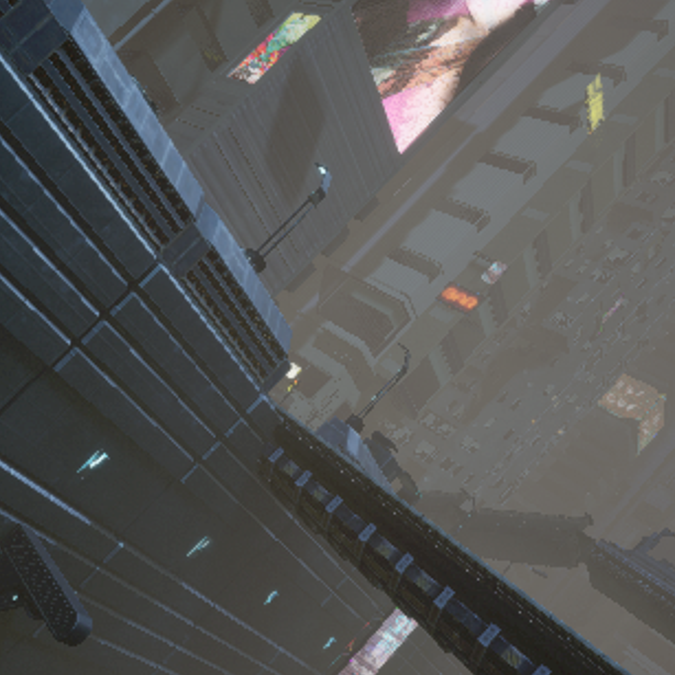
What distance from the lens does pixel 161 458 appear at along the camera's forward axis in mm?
19050

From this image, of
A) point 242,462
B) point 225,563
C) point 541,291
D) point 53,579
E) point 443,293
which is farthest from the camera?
point 541,291

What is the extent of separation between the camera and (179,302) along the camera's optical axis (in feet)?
56.7

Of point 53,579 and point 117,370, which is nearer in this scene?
point 53,579

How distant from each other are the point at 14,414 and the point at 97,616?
314 inches

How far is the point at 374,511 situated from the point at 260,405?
4661 mm

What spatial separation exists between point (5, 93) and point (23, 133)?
0.76 metres

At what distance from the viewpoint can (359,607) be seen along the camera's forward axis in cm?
3136

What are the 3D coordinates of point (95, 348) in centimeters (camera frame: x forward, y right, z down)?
(1609, -579, 29)

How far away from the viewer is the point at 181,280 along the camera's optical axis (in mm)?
17961

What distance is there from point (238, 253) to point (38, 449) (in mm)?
7383

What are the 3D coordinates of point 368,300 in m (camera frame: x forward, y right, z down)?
(59.94, 2.17, -2.89)

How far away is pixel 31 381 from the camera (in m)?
15.6

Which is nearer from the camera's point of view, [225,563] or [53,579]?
[53,579]

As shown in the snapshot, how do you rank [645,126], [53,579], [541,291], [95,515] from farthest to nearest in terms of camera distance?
[541,291] > [645,126] > [95,515] > [53,579]

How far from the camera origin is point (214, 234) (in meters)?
18.1

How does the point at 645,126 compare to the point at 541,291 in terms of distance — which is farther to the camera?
the point at 541,291

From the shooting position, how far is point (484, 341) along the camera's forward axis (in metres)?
63.8

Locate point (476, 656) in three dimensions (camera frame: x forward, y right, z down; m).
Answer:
(16.56, 3.15, 7.53)

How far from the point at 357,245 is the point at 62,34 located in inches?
1993

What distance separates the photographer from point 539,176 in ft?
209

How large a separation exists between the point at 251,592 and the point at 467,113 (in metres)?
54.9

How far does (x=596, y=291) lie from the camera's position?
73.6m
